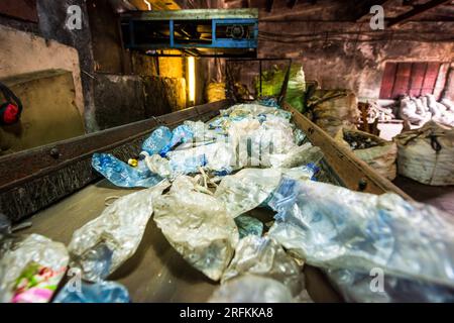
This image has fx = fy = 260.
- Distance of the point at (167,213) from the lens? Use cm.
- 102.2 cm.
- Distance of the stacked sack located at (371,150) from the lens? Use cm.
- 311.5 cm.
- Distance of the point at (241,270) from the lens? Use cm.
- 82.6 cm.
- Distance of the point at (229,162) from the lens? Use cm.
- 164.4 cm.
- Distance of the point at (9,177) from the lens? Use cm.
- 114.4 cm.
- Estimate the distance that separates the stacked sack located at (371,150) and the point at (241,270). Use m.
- 2.878 m.
